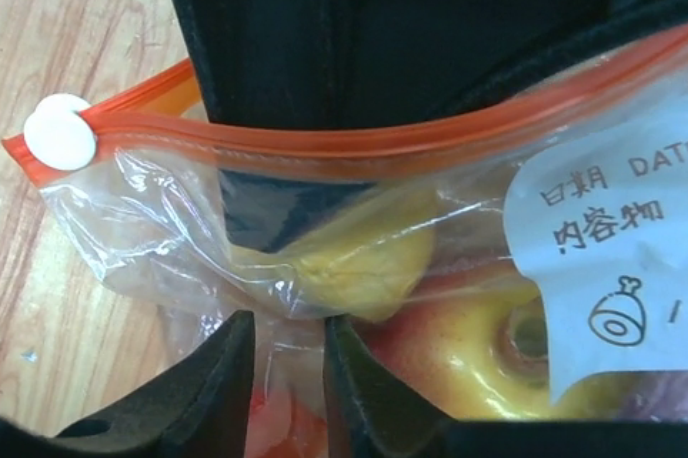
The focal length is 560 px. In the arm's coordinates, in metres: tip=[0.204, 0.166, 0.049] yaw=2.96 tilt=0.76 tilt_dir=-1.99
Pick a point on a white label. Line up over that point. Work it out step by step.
White label: at (637, 221)
Going straight down, the gripper lands at: (281, 318)
Offset right in the picture ≈ 0.060 m
Offset up in the picture ≈ 0.031 m
Picture right, in the arm's axes = (cos(yaw), sin(yaw)) = (cos(2.96), sin(2.96)) = (-0.984, 0.181)
Picture up, in the arm's axes = (-sin(yaw), cos(yaw)) = (-0.181, -0.984)
Move = offset right × picture right + offset up × picture up = 0.060 × (-0.984, 0.181) + 0.031 × (-0.181, -0.984) = (-0.065, -0.020) m
Goal = tip + move = (0.204, 0.166) + (-0.065, -0.020) = (0.139, 0.146) m
Distance to move = √((-0.065)² + (-0.020)²) = 0.068 m
Lined up to begin with (within 0.02 m)? 0.068 ≥ 0.02, so no
